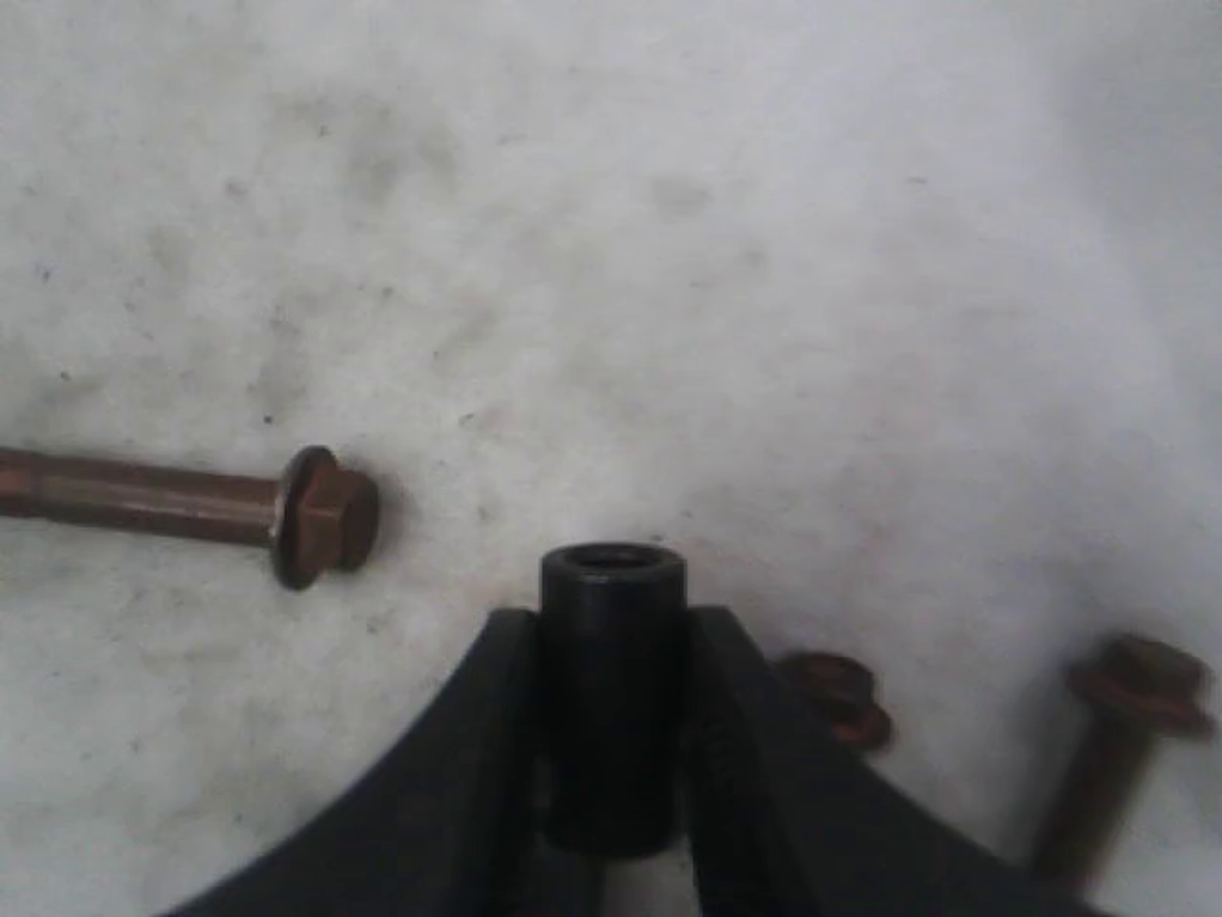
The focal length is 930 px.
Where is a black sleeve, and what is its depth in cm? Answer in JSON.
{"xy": [611, 696], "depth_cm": 10.5}
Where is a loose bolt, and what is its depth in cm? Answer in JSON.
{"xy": [193, 505], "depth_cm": 13.2}
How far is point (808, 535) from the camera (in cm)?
14.2
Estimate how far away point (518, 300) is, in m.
0.137
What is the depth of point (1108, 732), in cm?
13.6
